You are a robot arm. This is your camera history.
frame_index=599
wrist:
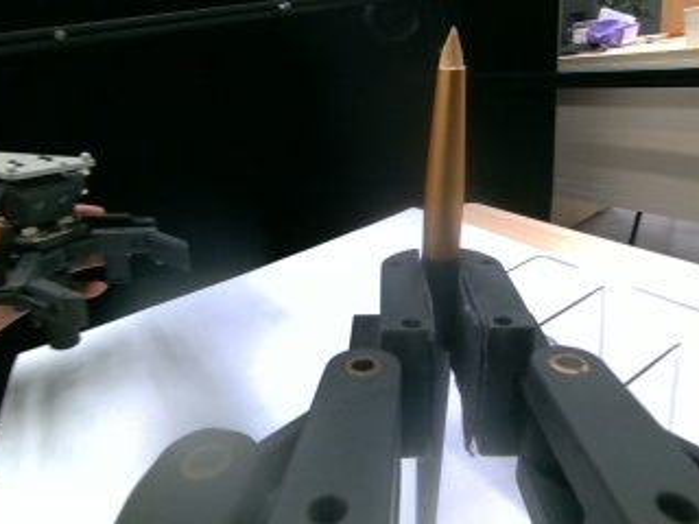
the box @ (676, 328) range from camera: 328 millimetres
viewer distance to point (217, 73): 1160 millimetres
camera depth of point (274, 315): 473 millimetres
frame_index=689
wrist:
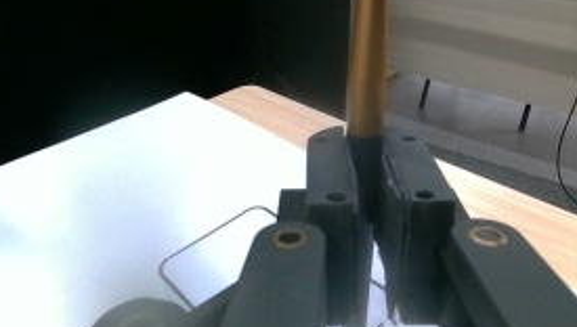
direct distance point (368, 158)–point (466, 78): 1534 millimetres
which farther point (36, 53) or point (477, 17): point (477, 17)
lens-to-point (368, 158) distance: 97 millimetres
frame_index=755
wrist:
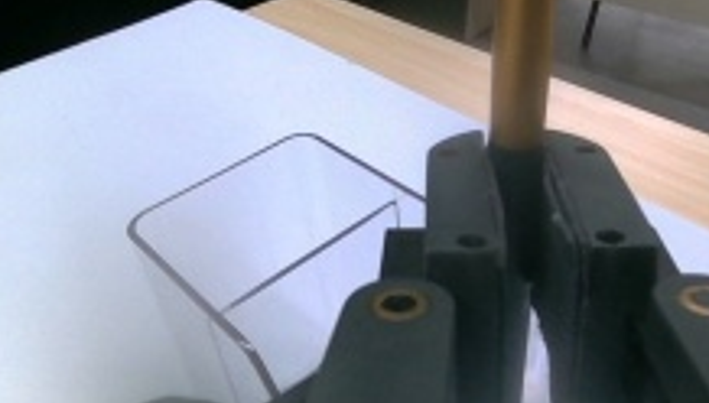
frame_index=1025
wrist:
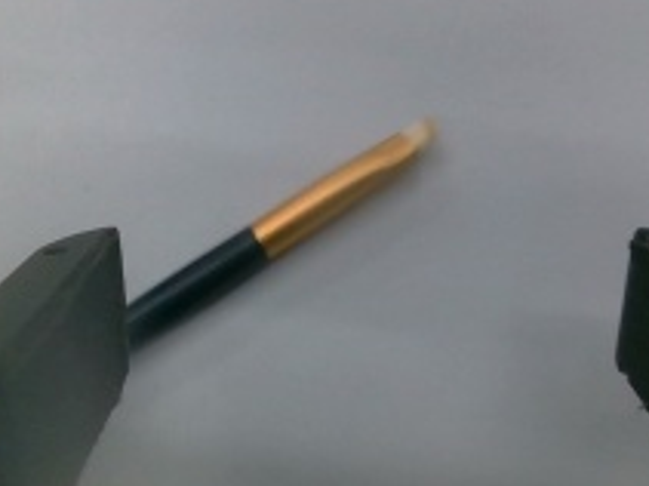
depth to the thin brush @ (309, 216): 128 millimetres
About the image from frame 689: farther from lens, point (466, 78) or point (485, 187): point (466, 78)
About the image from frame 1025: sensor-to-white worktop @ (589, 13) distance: 139 millimetres
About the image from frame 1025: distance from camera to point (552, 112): 134 millimetres
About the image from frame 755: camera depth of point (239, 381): 173 millimetres
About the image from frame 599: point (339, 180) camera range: 1384 millimetres
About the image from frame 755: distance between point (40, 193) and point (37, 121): 81 millimetres
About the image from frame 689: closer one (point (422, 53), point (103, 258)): point (103, 258)
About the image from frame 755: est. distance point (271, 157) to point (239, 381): 67 millimetres
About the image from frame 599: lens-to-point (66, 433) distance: 377 millimetres
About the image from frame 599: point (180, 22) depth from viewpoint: 1089 millimetres
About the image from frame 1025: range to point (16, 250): 132 millimetres
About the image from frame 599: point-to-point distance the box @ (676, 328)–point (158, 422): 389 millimetres
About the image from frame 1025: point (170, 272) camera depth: 129 millimetres
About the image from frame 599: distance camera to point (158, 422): 364 millimetres
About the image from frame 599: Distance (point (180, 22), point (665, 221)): 1861 millimetres
